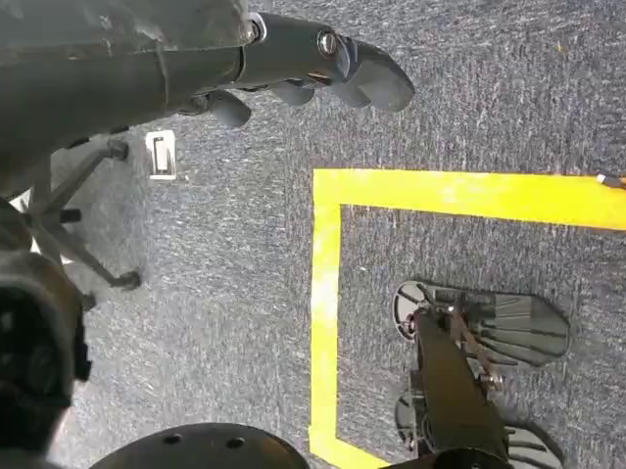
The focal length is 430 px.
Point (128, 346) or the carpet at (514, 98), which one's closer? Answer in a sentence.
Out of the carpet at (514, 98) and point (128, 346), closest to the camera is the carpet at (514, 98).
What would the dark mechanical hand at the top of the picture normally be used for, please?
Grasping and handling objects
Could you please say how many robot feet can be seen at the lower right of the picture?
Two feet
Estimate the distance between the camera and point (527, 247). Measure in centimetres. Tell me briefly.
The distance between the lens and point (527, 247) is 52.1 centimetres.
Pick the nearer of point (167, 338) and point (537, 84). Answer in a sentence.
In the depth comparison of point (167, 338) and point (537, 84), the closer one is point (537, 84).
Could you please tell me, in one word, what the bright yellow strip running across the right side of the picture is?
Tape
